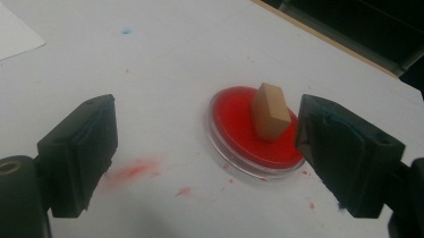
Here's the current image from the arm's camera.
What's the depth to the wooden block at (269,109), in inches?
6

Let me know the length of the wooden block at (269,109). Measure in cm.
4

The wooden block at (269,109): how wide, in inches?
1

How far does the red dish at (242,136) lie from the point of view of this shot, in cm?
17

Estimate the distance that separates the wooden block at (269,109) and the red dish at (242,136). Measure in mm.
26

